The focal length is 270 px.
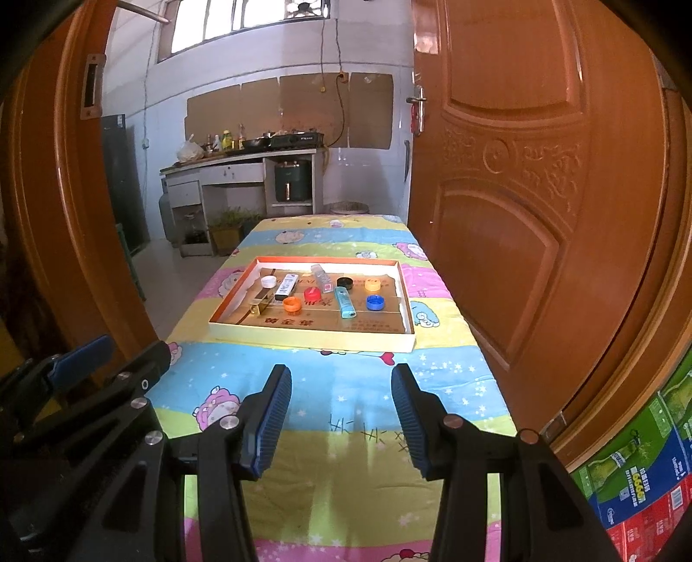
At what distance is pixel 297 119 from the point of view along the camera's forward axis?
5.662 ft

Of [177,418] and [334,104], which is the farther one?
[334,104]

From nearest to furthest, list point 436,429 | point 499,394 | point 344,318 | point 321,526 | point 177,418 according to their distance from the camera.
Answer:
point 436,429 → point 321,526 → point 177,418 → point 499,394 → point 344,318

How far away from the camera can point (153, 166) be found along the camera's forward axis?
6.228 ft

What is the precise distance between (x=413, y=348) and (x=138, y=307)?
0.419 m

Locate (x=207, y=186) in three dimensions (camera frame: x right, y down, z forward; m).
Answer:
(-0.994, -0.839, 1.625)

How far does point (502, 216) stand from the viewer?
1.806ft

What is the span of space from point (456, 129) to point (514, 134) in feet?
0.736

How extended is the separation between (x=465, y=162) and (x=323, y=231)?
46.8 centimetres

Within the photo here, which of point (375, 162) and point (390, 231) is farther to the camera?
point (375, 162)

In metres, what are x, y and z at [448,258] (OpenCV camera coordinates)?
(0.342, -0.141, 0.812)

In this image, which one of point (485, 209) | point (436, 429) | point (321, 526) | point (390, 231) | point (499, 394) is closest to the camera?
point (436, 429)

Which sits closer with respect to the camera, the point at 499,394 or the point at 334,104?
the point at 499,394

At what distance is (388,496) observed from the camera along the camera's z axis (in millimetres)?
199

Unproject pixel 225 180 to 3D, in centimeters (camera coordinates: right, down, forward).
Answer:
(-80.5, -82.5, 154.2)

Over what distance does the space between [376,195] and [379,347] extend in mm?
1946

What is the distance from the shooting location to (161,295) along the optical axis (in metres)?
1.472

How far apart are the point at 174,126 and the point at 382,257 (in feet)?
8.308

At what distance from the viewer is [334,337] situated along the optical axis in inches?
13.86

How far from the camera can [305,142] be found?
1.398 metres

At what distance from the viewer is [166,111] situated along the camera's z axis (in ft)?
5.231

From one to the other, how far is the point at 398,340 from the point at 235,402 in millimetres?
225

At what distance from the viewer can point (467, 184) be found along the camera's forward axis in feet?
2.108
